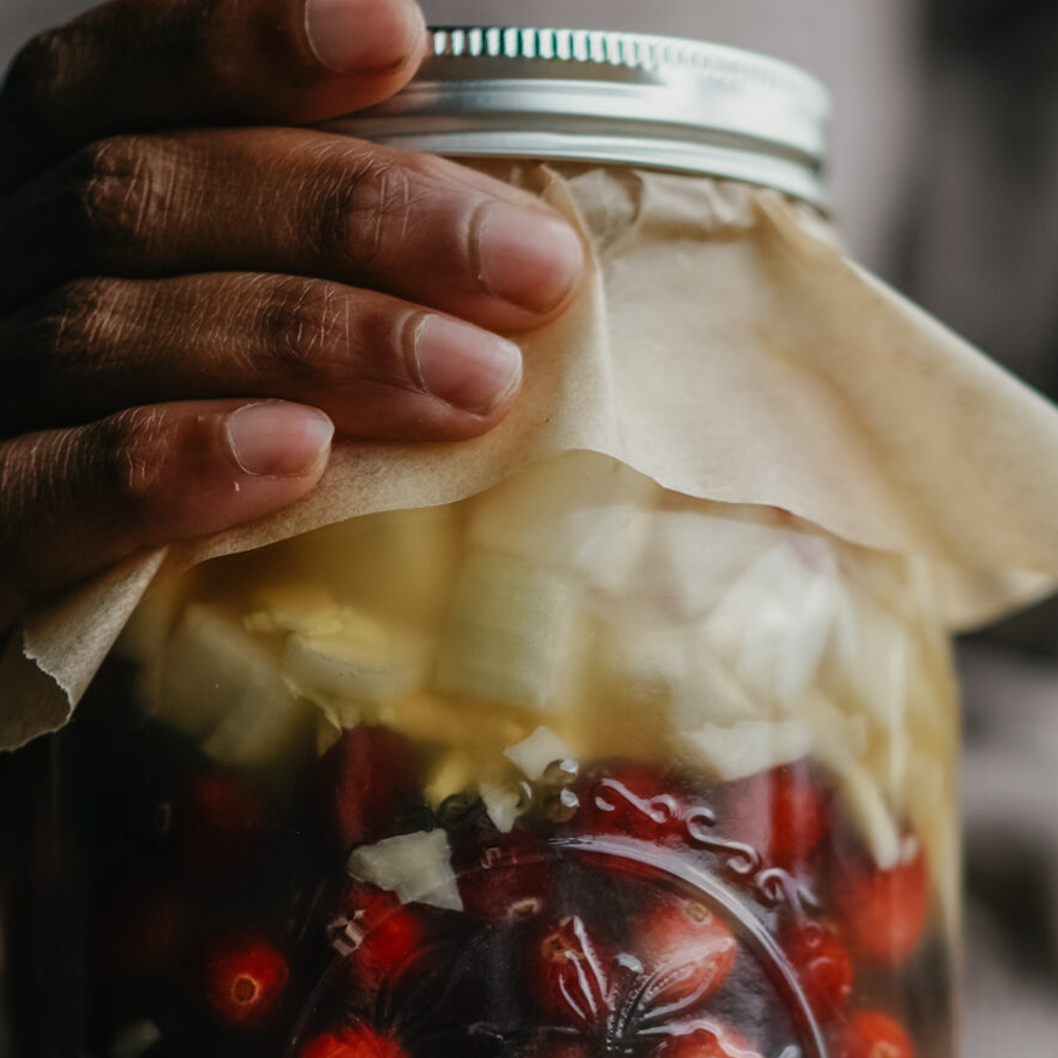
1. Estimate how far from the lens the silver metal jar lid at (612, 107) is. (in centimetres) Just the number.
46.8
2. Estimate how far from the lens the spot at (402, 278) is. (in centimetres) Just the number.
44.9
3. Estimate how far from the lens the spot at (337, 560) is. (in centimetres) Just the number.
46.0
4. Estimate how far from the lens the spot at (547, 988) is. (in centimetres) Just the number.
45.8
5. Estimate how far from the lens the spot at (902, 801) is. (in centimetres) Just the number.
48.9
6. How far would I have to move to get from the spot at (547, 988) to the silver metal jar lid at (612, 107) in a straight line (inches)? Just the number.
4.3
